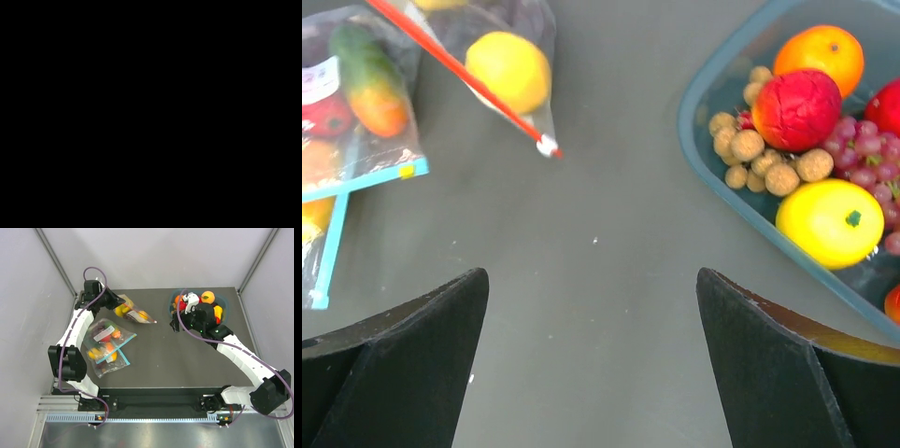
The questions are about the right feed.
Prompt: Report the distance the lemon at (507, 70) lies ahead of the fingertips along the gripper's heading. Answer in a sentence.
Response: Moving straight along its axis, the tool tip reaches the level of the lemon at (507, 70) after 235 mm.

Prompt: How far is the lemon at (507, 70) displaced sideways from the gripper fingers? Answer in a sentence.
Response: The side-to-side move that centers the gripper on the lemon at (507, 70) is 78 mm to the left.

